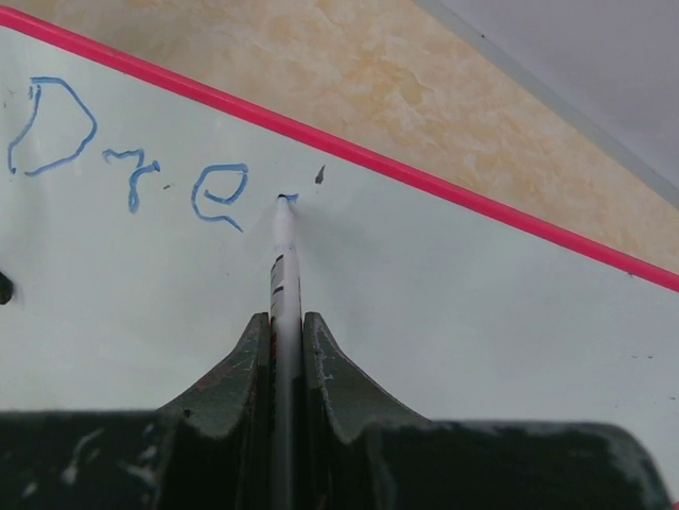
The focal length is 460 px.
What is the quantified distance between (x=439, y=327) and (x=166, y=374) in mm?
149

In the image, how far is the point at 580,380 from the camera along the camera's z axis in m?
0.231

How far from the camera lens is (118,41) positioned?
0.402 meters

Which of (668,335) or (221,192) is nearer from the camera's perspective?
(221,192)

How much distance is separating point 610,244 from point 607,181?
0.065m

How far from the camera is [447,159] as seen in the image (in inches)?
17.65

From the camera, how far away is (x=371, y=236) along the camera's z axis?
18.9cm

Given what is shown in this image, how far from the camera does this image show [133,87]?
15.7 cm

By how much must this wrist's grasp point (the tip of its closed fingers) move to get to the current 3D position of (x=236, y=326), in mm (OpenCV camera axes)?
(-35, 14, 74)

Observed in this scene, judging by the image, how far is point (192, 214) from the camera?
0.612ft

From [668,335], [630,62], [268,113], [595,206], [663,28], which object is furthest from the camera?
[595,206]

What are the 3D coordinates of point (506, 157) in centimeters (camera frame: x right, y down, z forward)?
(16.2, -9.5, 46.1)

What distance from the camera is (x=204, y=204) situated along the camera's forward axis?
0.184 m

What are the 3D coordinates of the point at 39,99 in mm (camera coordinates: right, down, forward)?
(-111, -57, 160)

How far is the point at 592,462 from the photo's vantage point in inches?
1.30

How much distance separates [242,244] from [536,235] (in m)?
0.119

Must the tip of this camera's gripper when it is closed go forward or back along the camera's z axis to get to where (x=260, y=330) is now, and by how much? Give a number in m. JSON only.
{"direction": "back", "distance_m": 0.034}

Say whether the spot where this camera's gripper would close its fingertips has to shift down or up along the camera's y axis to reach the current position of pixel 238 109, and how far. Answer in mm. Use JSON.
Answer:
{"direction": "up", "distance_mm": 73}

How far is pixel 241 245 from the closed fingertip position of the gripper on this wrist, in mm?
59

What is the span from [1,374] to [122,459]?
0.298 m

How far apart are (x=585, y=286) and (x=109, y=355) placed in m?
0.235

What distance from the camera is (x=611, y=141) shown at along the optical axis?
1.611ft

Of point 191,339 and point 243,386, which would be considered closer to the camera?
point 243,386

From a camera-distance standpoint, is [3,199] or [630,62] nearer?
[3,199]

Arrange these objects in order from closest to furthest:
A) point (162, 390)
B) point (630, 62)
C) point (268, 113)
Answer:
point (268, 113), point (162, 390), point (630, 62)

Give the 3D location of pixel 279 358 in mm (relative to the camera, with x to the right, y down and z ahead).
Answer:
(-13, 23, 100)

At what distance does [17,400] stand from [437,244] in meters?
0.270
